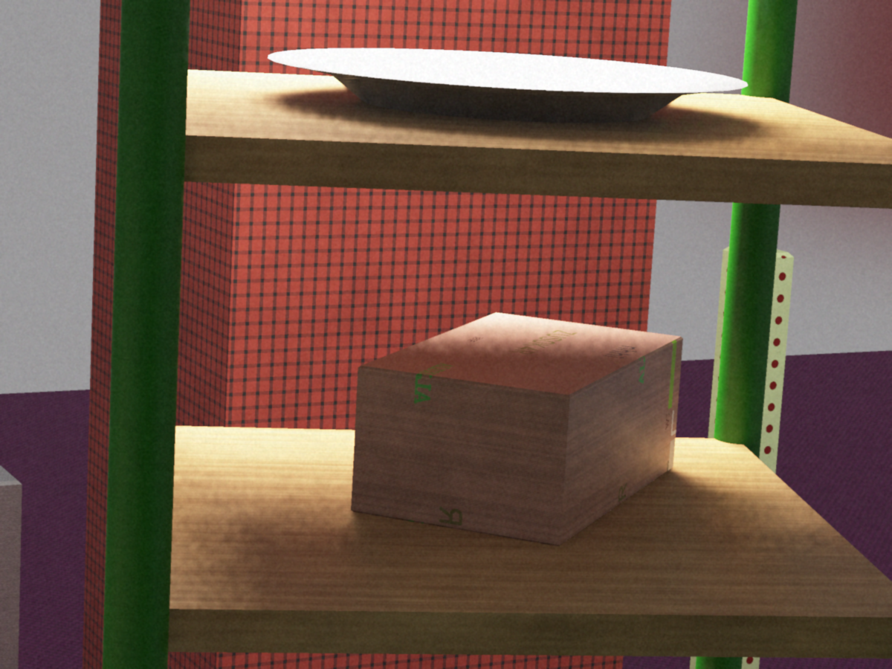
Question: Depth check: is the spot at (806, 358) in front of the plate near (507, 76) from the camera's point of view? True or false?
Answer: False.

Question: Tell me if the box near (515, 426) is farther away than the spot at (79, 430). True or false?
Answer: False.

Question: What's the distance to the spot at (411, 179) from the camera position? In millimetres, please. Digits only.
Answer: 711

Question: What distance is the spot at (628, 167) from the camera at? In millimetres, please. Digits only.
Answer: 720

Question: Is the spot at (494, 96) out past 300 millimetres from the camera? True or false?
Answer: True.

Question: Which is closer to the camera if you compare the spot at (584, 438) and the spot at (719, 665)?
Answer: spot at (584, 438)

